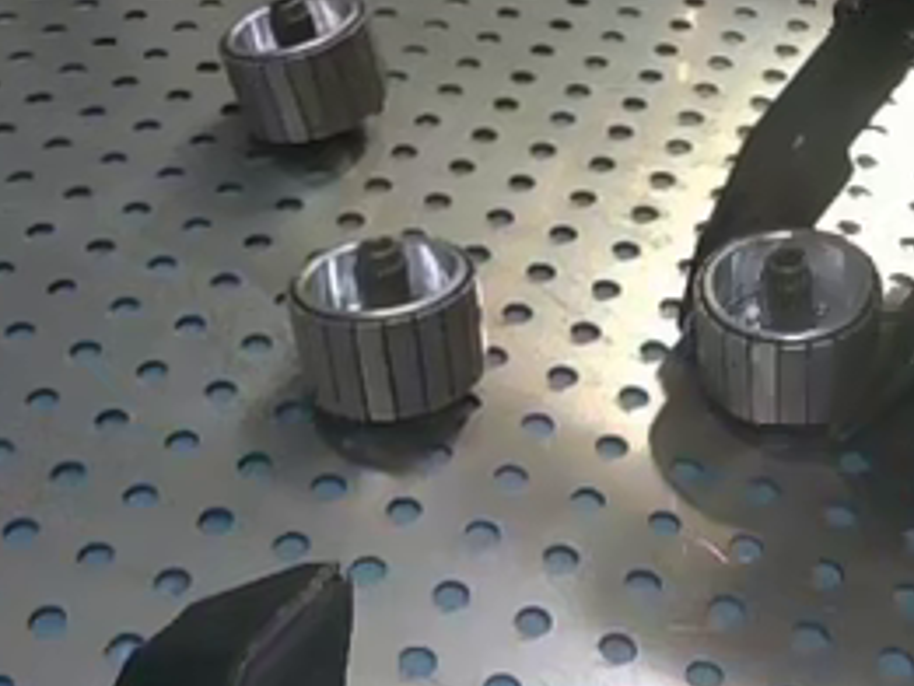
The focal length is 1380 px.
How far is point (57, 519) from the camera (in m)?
0.238
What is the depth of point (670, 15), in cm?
36.8
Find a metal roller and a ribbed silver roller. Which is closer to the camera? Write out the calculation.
Metal roller: at (306, 75), depth ≈ 30.1 cm
Ribbed silver roller: at (782, 302), depth ≈ 25.7 cm
Compare the depths: 25.7 < 30.1
Answer: ribbed silver roller
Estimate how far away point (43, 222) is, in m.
0.294
